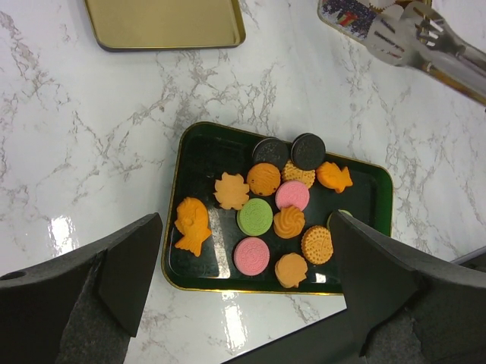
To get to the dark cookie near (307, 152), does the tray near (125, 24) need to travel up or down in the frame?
down

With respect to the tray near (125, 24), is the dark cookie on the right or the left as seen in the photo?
right

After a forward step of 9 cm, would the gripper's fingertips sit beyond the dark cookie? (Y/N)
N

